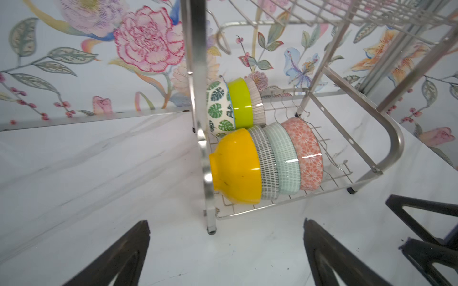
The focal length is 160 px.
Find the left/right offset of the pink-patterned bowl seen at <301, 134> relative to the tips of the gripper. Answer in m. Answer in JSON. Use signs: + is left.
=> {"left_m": -0.110}
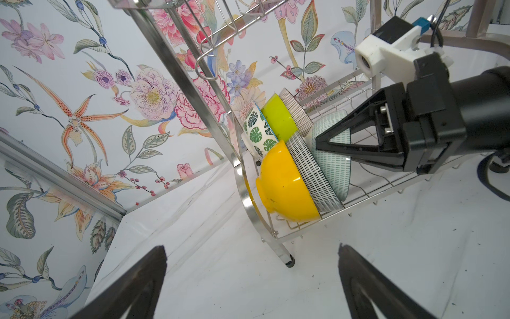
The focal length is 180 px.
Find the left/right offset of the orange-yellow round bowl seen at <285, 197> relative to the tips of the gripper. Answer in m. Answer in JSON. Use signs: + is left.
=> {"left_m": -0.041}
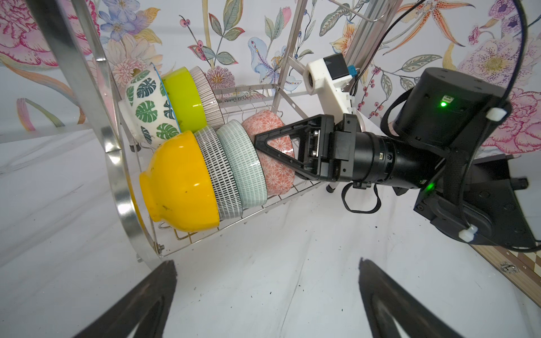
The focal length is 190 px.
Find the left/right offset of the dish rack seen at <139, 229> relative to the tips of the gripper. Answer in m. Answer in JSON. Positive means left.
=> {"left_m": 0.101}
